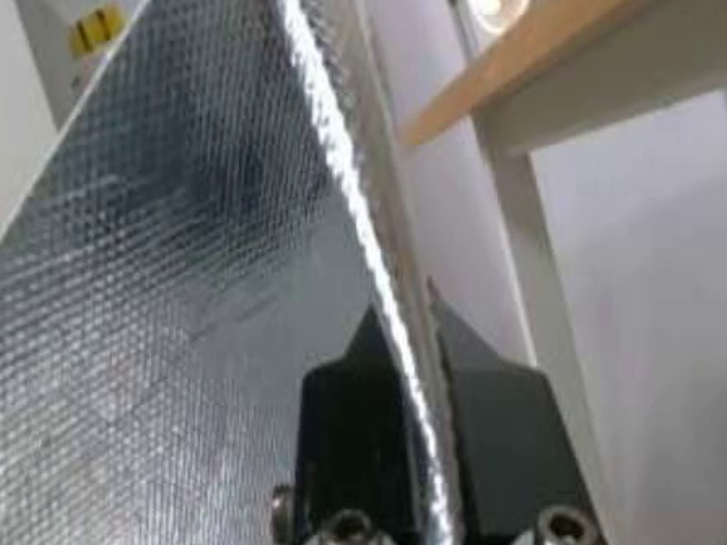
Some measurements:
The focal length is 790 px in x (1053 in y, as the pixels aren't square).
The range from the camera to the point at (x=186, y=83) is 15 cm.
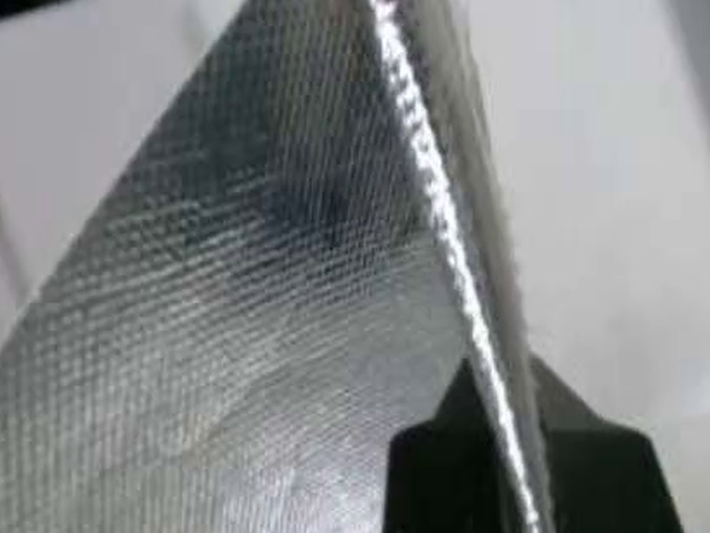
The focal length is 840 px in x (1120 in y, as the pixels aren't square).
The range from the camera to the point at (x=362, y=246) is 16 cm.
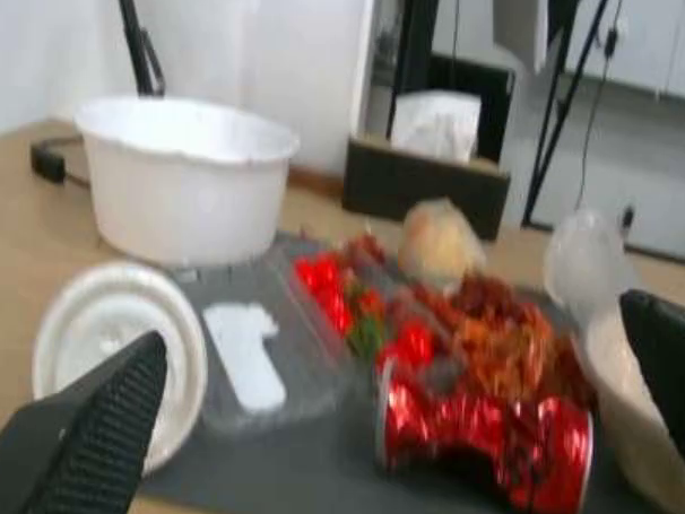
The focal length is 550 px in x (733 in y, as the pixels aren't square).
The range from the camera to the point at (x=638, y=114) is 279 cm.
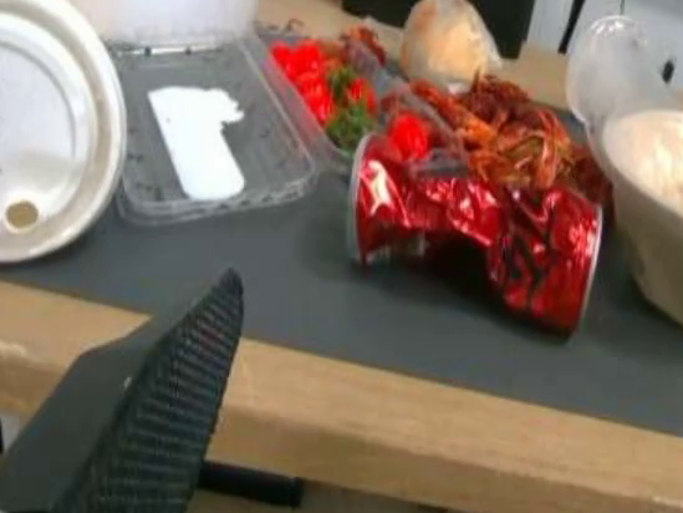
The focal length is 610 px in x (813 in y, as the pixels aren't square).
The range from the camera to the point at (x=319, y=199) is 35 cm.
